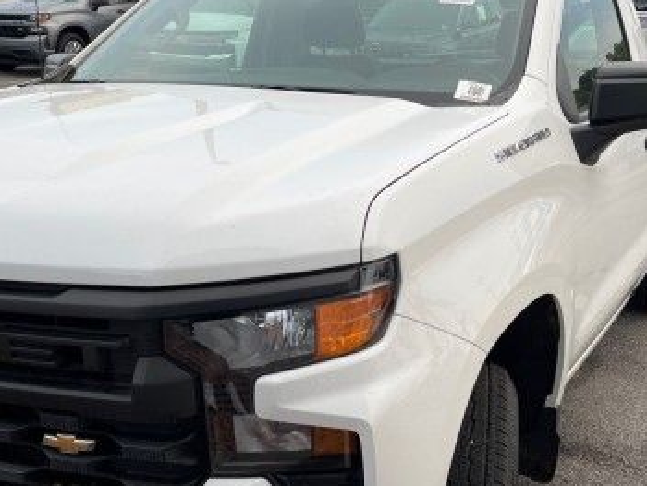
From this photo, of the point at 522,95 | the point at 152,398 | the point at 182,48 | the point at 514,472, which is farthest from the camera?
the point at 182,48

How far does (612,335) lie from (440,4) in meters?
2.58

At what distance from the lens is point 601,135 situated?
2904mm

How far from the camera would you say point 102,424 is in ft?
5.91

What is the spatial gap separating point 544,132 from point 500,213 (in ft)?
1.52

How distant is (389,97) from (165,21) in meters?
1.25

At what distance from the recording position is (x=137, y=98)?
9.47ft

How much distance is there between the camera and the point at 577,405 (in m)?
4.27

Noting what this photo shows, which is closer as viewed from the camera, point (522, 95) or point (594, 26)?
point (522, 95)

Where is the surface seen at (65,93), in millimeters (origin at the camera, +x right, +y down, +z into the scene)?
(-801, -462, 3135)

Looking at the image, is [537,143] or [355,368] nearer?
[355,368]

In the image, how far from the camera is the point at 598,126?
2817 millimetres

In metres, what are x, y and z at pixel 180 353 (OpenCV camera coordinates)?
(-0.25, 0.20, 1.74)

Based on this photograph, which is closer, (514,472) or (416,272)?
(416,272)

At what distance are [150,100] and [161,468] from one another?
1.34 m

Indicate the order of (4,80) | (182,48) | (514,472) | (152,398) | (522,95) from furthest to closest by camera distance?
(4,80), (182,48), (522,95), (514,472), (152,398)

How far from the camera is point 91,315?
1711mm

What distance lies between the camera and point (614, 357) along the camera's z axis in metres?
4.84

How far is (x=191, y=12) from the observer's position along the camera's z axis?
3.68 meters

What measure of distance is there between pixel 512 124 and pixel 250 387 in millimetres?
1140

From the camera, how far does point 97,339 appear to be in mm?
1740

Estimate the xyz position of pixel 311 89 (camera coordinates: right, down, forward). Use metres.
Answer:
(-0.04, -0.45, 2.99)

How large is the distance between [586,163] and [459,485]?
3.81 feet
